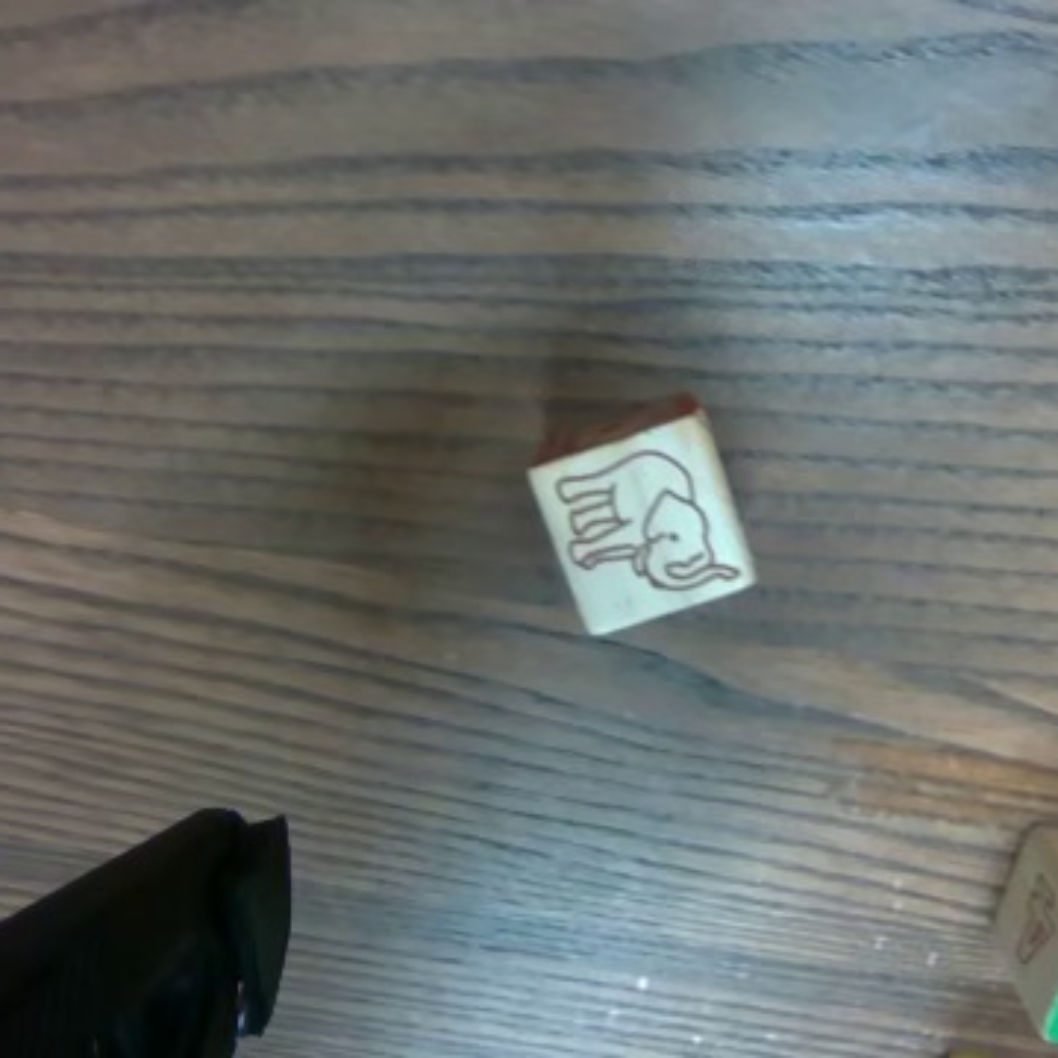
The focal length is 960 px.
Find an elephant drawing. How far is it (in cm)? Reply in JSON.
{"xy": [639, 518], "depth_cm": 15.4}
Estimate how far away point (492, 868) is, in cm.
20.4
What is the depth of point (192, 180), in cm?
16.8
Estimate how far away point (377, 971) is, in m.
0.210
